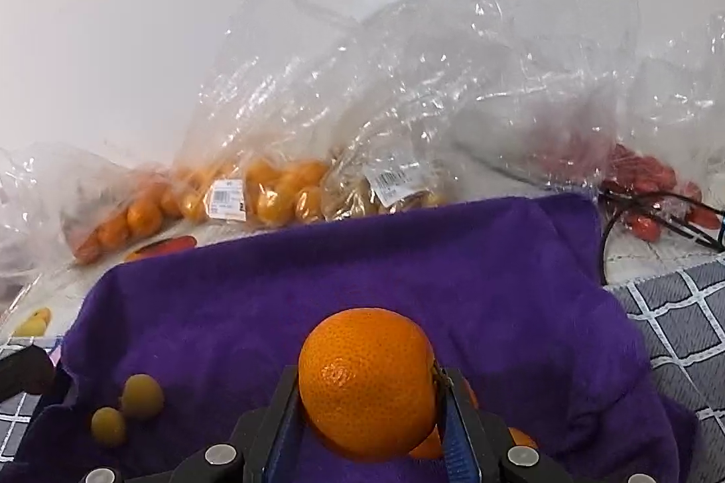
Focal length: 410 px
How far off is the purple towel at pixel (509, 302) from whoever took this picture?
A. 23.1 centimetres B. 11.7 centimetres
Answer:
A. 23.1 centimetres
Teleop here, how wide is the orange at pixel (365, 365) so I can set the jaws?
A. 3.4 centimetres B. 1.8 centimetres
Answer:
A. 3.4 centimetres
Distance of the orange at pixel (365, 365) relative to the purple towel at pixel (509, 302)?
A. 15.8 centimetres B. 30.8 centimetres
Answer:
A. 15.8 centimetres
